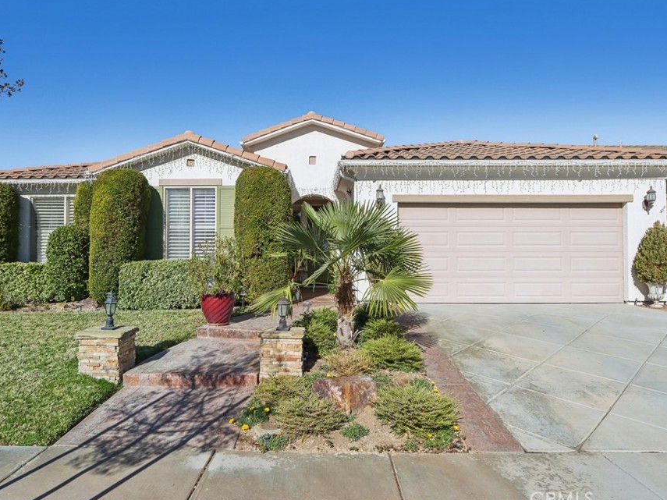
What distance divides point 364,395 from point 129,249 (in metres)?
7.56

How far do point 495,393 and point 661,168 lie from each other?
8.56 m

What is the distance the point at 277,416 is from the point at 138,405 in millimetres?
1774

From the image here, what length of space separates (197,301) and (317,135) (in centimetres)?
736

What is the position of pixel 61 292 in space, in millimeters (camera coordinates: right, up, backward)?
(-7131, -1097, -8822)

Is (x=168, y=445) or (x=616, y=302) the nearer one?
(x=168, y=445)

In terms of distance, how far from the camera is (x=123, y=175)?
894 centimetres

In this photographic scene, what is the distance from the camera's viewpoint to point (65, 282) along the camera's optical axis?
348 inches

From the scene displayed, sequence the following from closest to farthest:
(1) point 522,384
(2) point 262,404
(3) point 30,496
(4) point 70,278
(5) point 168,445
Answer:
(3) point 30,496 < (5) point 168,445 < (2) point 262,404 < (1) point 522,384 < (4) point 70,278

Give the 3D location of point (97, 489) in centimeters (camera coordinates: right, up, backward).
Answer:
(-186, -188, -270)

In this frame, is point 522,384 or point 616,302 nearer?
point 522,384

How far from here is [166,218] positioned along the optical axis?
9.72m

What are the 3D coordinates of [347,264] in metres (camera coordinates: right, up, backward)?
(0.19, -0.20, -5.18)

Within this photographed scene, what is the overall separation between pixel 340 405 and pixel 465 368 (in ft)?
7.04

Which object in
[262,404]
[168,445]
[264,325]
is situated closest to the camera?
[168,445]

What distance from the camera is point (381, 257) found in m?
5.31

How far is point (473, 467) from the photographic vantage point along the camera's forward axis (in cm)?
315

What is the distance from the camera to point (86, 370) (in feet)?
15.1

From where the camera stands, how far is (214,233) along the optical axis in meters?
9.75

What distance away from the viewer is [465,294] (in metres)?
9.40

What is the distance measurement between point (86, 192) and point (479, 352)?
10285 millimetres

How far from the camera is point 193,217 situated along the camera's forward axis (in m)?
9.78
